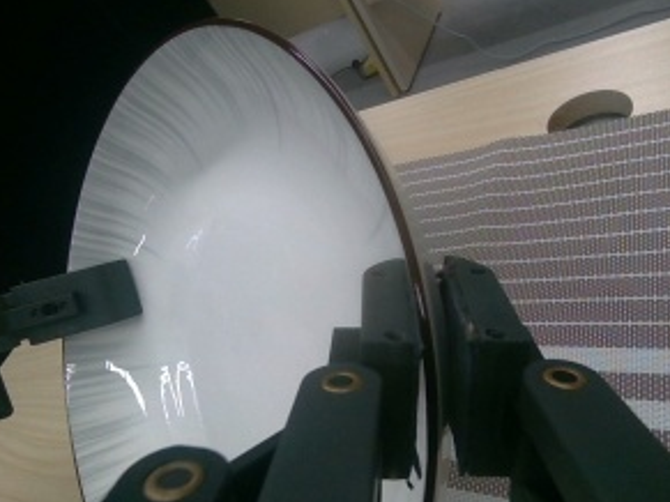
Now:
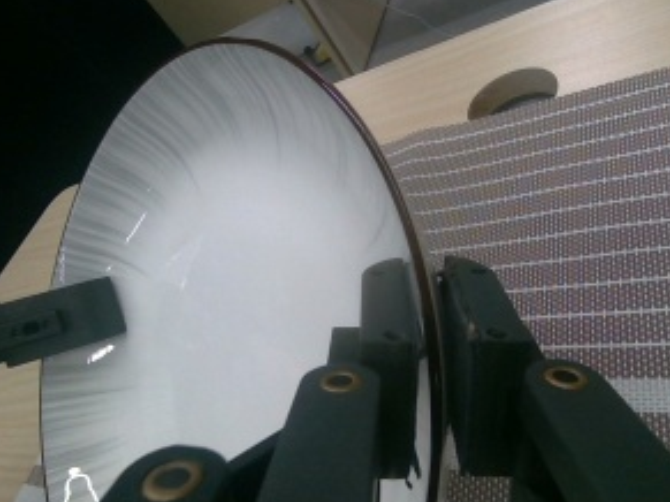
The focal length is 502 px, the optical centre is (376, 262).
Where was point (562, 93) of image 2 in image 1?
[634, 113]
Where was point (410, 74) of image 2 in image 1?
[489, 90]
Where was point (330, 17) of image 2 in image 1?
[382, 33]
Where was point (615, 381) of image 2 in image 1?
out of view
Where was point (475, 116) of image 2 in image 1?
[553, 129]
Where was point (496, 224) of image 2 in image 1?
[574, 222]
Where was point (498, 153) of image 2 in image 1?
[576, 162]
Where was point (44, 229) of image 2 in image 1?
hidden
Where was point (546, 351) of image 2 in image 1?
[622, 328]
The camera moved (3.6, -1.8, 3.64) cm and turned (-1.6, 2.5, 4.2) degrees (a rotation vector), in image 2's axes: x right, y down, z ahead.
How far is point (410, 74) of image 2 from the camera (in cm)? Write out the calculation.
Same point in image 1: (489, 90)
Lens distortion: small
Without the rotation = (489, 90) rotated by (1.6, -2.5, -4.2) degrees = (454, 69)
Parallax in x = 454 - 410 = 44 px
Pixels from centre = 454 - 376 = 78 px
Depth = (focal length * move right - pixels from centre * move ahead) / parallax = (502 * 3.6 - 78 * 3.64) / 44 = (1807.2 - 283.92) / 44 = 1523.28 / 44 = 34.6 cm
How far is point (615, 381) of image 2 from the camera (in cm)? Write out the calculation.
Same point in image 1: out of view, so can't triangulate
Depth by eye: about 16.8 cm
